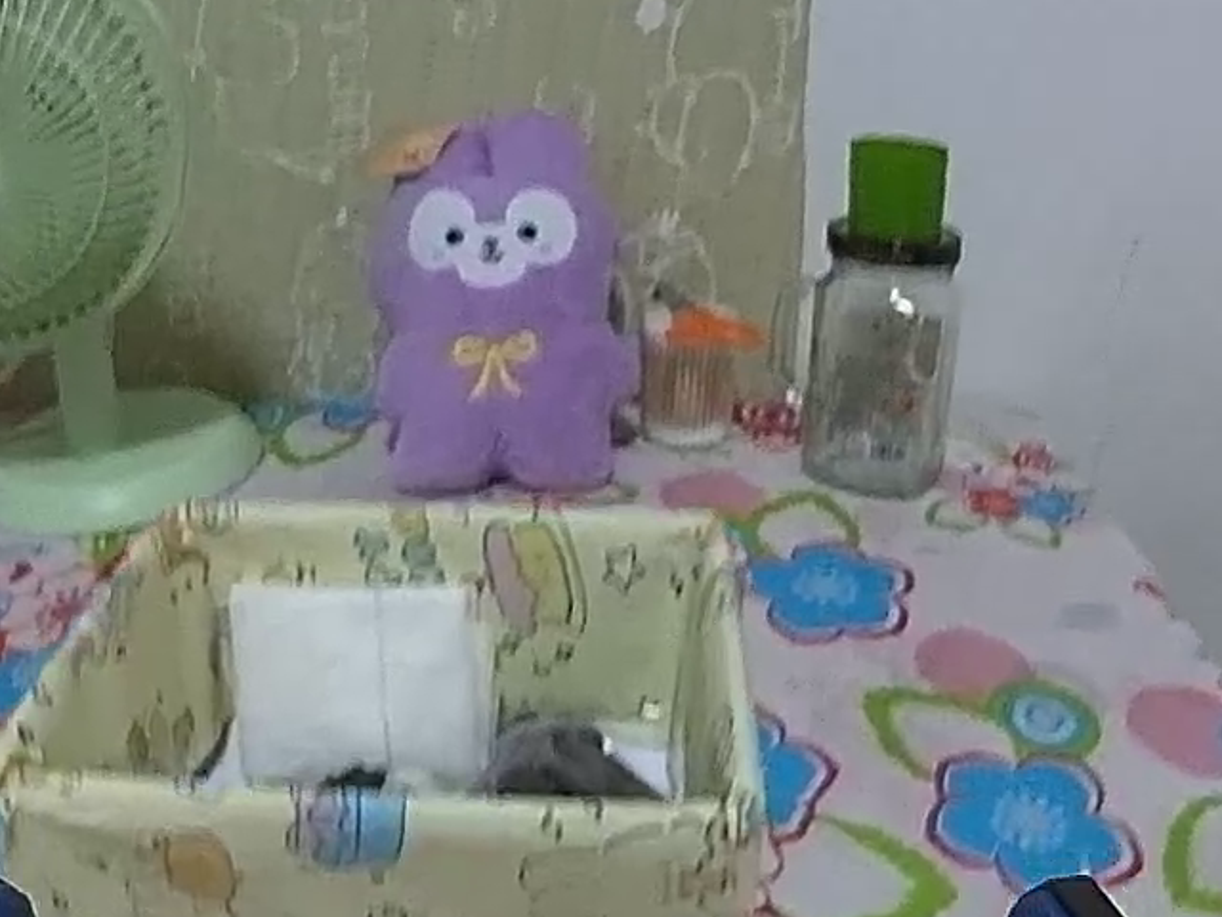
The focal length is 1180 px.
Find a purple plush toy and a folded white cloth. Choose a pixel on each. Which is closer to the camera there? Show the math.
Purple plush toy: at (499, 312), depth ≈ 61.3 cm
Folded white cloth: at (359, 671), depth ≈ 39.1 cm
Comparison: 39.1 < 61.3
Answer: folded white cloth
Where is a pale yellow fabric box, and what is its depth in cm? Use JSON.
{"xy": [375, 904], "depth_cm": 28.1}
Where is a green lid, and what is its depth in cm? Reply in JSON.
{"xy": [898, 188], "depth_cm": 55.2}
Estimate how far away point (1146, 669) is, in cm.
46.7
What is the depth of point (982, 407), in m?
0.73
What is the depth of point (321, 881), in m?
0.28
